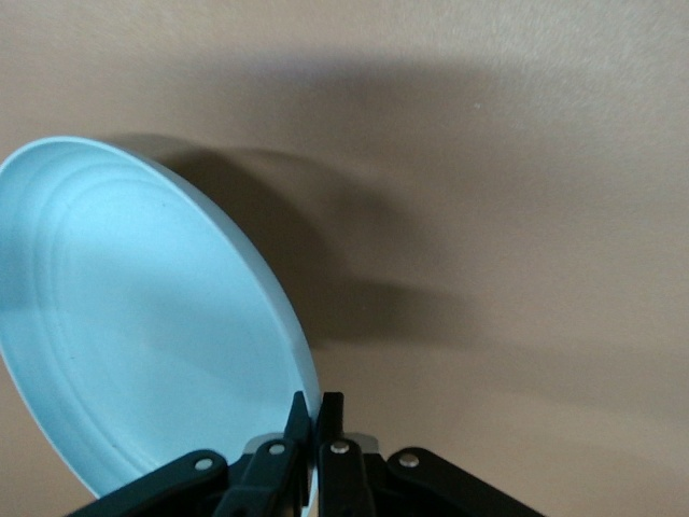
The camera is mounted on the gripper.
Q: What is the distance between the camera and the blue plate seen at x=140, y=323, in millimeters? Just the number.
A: 204
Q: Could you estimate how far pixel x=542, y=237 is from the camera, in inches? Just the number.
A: 6.9
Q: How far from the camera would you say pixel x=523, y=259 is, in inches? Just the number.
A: 7.1
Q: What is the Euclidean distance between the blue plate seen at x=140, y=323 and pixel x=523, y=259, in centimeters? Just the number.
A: 18.3
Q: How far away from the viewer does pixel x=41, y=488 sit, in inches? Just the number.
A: 13.7
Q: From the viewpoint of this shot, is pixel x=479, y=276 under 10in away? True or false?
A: True.
